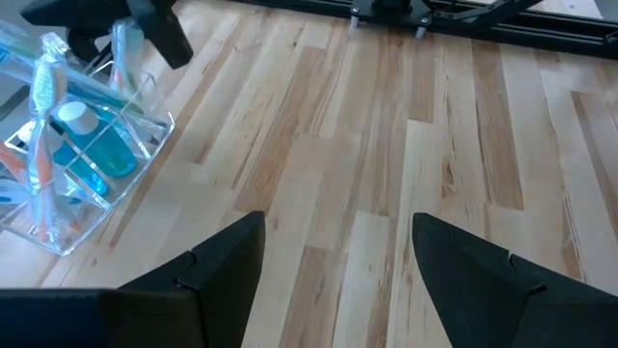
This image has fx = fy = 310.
Input: Seen from the wrist camera, should the robot steer its gripper right or left to approach the bottle at (110, 154)?
Output: left
Input: From the viewpoint of someone looking back toward the camera, is the white cap at (80, 119) on their left or right?
Output: right
Input: Judged from the camera's view, is the sentence 'the bottle at (110, 154) is not on the gripper's left' true or false?
Output: false
Input: Trimming one side off the image so that the white cap at (80, 119) stays in, which side goes, the left or right?
Output: right
